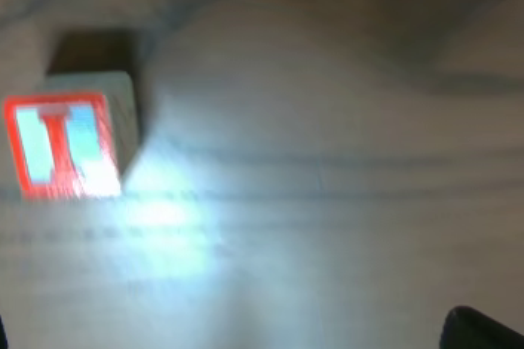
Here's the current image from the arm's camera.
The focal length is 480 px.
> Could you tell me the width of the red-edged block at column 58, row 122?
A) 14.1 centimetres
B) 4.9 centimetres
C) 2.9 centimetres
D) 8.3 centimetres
C) 2.9 centimetres
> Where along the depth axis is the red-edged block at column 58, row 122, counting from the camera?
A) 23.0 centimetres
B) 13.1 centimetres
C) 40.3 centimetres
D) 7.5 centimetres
B) 13.1 centimetres
